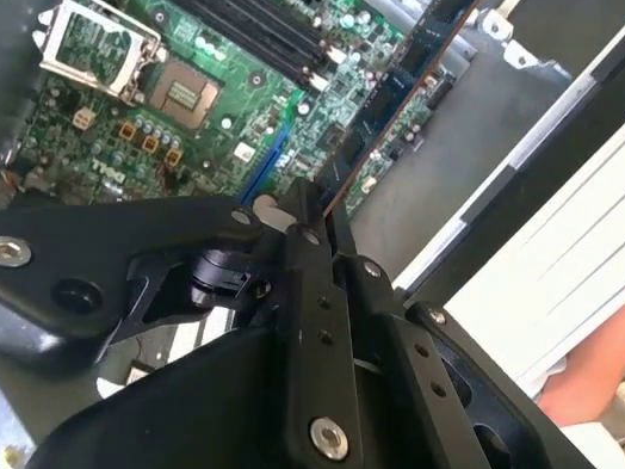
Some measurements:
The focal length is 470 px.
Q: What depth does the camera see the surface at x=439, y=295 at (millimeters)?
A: 232mm
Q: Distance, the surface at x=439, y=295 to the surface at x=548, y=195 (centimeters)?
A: 6.7cm
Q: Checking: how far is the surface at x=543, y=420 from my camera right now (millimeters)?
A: 93mm
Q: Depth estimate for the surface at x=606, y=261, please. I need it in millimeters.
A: 451mm
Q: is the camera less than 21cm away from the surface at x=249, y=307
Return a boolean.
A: true
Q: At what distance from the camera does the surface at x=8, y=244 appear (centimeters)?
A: 7.0cm
